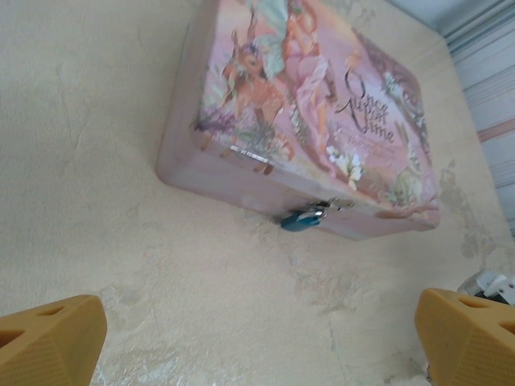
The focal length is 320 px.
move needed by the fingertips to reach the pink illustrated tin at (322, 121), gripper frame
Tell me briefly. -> 2 inches to the right, 1 inch up and 6 inches forward, gripper frame.
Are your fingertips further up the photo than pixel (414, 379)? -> Yes.
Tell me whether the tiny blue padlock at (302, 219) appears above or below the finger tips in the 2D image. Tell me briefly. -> In the 2D image, the tiny blue padlock at (302, 219) is above the finger tips.
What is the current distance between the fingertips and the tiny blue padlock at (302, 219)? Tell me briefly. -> 7 inches from the fingertips.
